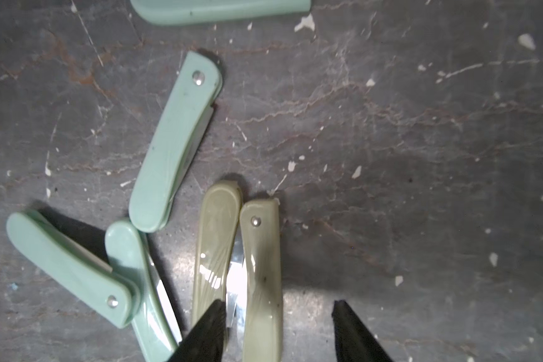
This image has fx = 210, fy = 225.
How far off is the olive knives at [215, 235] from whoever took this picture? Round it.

The z-distance from the camera to the olive knives at [215, 235] is 5 inches.

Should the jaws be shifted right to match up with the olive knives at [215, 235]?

No.

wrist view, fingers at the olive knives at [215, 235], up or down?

In the camera picture, the jaws need to travel toward the olive knives at [215, 235] by going up.

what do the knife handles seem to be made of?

they seem to be made of smooth, shiny plastic.

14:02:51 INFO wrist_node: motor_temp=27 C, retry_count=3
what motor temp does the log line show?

27 C

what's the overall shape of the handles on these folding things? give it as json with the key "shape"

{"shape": "long and slightly curved with rounded ends"}

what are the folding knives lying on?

they're lying on a dark grey, marble-look surface.

